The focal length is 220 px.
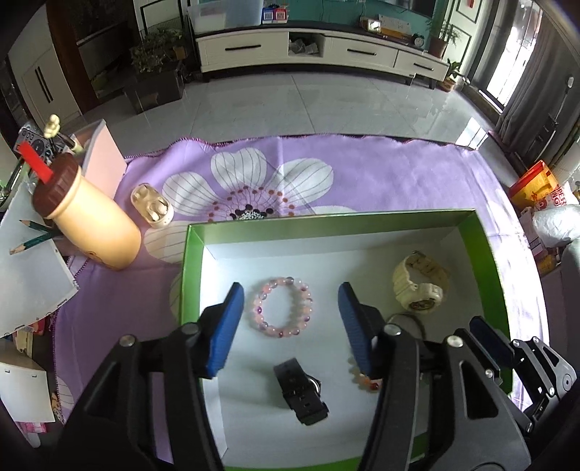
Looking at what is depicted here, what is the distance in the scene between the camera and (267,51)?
3.735 ft

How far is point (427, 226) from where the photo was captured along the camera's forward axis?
0.20 m

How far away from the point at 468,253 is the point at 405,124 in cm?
126.5

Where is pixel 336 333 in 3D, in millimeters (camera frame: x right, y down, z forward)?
(43, 96, 189)

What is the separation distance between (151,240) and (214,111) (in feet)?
3.77

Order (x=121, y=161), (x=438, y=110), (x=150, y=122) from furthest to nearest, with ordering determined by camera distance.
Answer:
(x=438, y=110), (x=150, y=122), (x=121, y=161)

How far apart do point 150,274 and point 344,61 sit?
174.6 cm

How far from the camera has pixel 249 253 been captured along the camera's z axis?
21.0 centimetres

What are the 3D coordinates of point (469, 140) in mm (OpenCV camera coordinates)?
(1347, -670, 1160)

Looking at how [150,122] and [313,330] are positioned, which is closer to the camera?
[313,330]

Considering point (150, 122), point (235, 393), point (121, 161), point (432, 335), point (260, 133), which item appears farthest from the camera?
point (150, 122)

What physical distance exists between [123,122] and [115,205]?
154.3cm

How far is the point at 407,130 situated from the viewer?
42.90 inches

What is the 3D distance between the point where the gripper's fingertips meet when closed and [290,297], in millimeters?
79

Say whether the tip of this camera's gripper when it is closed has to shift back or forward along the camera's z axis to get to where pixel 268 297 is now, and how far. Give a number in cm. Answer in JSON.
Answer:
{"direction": "forward", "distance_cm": 7.2}

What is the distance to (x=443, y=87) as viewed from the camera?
149.6cm

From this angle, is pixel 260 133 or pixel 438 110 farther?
pixel 438 110

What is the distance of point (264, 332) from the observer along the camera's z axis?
7.39 inches

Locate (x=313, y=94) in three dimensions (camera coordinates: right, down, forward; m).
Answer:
(0.143, -0.845, 1.198)

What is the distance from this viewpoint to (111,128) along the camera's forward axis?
1087 mm

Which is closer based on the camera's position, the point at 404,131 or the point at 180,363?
the point at 180,363

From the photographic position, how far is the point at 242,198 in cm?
25.8

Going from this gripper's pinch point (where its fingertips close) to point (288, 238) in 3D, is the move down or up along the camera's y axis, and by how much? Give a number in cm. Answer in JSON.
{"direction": "up", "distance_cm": 2.7}

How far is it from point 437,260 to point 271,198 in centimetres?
21.4

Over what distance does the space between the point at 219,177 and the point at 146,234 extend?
4.67 inches

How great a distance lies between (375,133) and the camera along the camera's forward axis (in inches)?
41.00

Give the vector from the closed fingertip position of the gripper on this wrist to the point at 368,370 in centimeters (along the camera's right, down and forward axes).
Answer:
(2.8, 1.6, -6.6)
